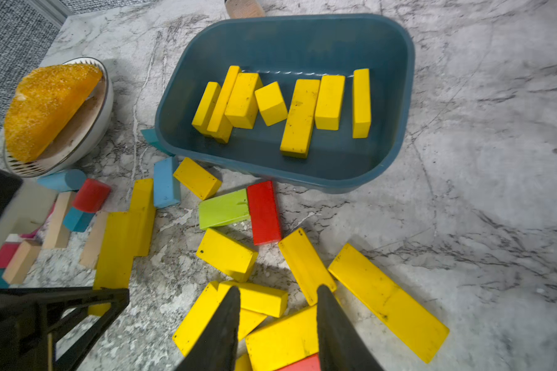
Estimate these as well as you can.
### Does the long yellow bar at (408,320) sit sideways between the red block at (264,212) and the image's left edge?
No.

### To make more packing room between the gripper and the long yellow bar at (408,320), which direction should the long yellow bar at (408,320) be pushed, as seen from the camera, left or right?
Right.

